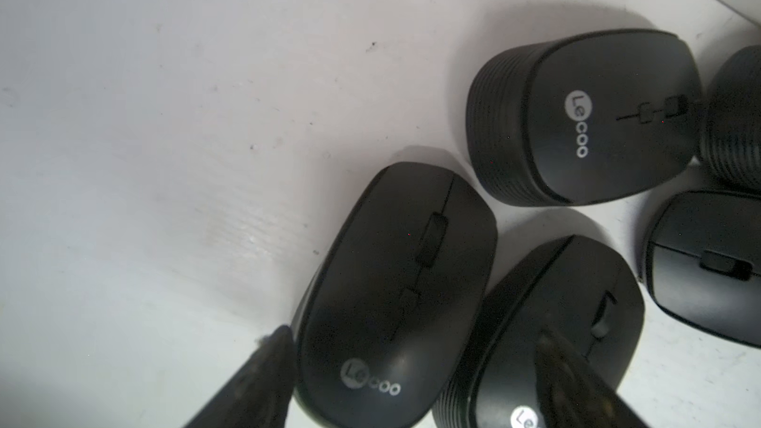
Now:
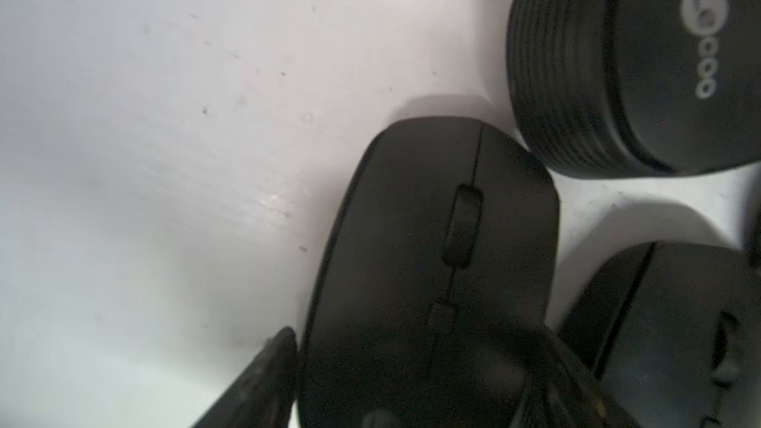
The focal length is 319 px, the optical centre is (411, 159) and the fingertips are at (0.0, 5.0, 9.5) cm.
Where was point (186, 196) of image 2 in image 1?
[230, 209]
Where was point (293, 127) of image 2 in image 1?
[315, 162]
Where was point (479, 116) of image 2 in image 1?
[448, 165]
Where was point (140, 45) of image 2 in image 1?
[207, 100]
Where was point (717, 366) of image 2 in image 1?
[594, 325]
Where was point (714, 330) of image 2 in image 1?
[598, 302]
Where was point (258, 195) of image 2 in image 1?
[285, 211]
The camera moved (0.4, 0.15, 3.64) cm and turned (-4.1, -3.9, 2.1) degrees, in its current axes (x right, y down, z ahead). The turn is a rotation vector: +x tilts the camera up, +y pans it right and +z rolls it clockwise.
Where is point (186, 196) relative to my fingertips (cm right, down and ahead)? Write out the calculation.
Same point in image 1: (230, 209)
Lens distortion: small
With the camera's turn undone = (230, 209) rotated by (4.1, 3.9, -2.1) degrees = (261, 190)
Disparity in x = 261 - 186 = 75 px
Pixels from centre = 261 - 411 = -150 px
Depth = (focal length * move right - pixels from centre * move ahead) / disparity = (319 * 0.4 - (-150) * 3.64) / 75 = (127.6 - (-546)) / 75 = 673.6 / 75 = 9.0 cm
Right of the camera = (x - centre x) * depth / focal length = (186 - 411) * 9.0 / 319 = -6.3 cm
Down from the camera = (y - centre y) * depth / focal length = (196 - 159) * 9.0 / 319 = 1.0 cm
From the fingertips = (right, down, depth) - fingertips = (-6.3, 1.0, 9.0) - (0.0, 5.0, 9.5) = (-6.3, -4.0, -0.5) cm
Would closing now pinch that exact spot? no
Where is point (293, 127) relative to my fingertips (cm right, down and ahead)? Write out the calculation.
Same point in image 1: (315, 162)
Lens distortion: small
With the camera's turn undone = (315, 162) rotated by (4.1, 3.9, -2.1) degrees = (338, 142)
Disparity in x = 338 - 293 = 45 px
Pixels from centre = 338 - 411 = -73 px
Depth = (focal length * move right - pixels from centre * move ahead) / disparity = (319 * 0.4 - (-73) * 3.64) / 45 = (127.6 - (-265.72)) / 45 = 393.32 / 45 = 8.7 cm
Right of the camera = (x - centre x) * depth / focal length = (293 - 411) * 8.7 / 319 = -3.2 cm
Down from the camera = (y - centre y) * depth / focal length = (127 - 159) * 8.7 / 319 = -0.9 cm
From the fingertips = (right, down, depth) - fingertips = (-3.2, -0.9, 8.7) - (0.0, 5.0, 9.5) = (-3.2, -5.9, -0.8) cm
Would closing now pinch that exact spot? no
